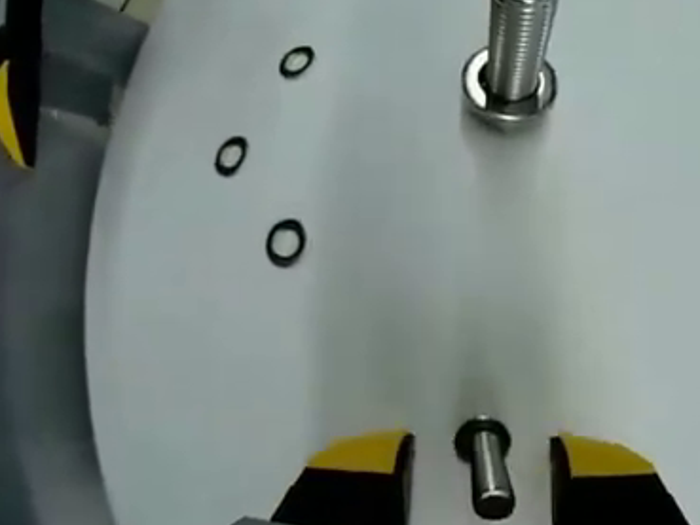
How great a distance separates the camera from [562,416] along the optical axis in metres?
0.122

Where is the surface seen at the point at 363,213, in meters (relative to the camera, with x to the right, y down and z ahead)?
(0.005, -0.019, 0.156)

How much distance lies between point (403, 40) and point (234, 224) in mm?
112

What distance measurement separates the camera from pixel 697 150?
119 millimetres

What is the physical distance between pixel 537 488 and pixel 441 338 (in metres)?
0.069

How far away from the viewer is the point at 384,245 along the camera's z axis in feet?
0.497

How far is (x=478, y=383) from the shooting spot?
13.3 cm

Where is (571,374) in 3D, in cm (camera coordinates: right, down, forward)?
(7.7, 4.1, 12.4)

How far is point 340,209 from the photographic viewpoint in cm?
15.9

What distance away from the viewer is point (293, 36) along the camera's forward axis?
0.186 metres

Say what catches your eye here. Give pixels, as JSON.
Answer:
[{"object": "small bolt", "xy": [490, 478]}]

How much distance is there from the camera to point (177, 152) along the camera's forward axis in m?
0.193

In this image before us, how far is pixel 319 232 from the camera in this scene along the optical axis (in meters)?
0.160

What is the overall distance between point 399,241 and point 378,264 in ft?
0.038

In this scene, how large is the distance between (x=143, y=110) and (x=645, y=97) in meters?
0.269

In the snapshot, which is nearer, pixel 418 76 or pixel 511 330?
pixel 511 330

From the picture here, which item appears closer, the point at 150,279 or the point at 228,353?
the point at 228,353
